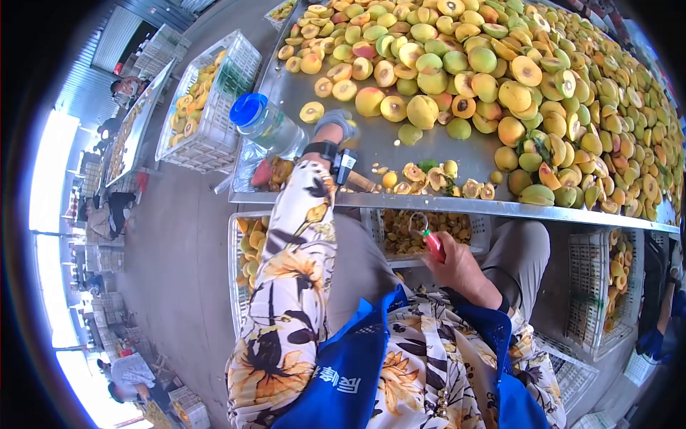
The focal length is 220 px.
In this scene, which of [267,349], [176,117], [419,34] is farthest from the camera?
[176,117]

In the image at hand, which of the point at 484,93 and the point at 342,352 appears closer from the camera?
the point at 342,352

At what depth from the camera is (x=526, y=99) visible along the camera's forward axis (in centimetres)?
28.7

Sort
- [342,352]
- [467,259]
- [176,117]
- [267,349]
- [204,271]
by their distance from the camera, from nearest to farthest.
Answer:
[267,349]
[342,352]
[467,259]
[176,117]
[204,271]

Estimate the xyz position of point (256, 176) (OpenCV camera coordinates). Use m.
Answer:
(-0.258, -0.110, 0.475)

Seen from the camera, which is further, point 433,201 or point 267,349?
point 433,201

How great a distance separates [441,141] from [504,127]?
14.8 centimetres

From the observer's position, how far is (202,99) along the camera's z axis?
469 mm

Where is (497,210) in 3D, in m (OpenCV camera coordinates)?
(0.248, -0.021, 0.352)

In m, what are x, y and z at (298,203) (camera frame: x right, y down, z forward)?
(-0.087, -0.024, 0.282)

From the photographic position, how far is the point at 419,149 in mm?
448

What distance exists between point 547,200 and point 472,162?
18.2cm

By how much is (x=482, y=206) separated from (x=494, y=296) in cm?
16.2

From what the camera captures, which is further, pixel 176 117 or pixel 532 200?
pixel 176 117

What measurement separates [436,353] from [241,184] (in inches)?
21.46

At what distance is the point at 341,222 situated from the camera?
1.340 ft

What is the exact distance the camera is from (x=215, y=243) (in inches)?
42.55

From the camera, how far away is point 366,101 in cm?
44.8

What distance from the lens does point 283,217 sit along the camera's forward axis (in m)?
0.270

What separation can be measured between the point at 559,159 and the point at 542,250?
0.192 meters

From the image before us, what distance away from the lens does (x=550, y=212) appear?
12.57 inches

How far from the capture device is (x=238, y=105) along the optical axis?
0.322 m

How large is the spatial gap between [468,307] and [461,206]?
0.580ft
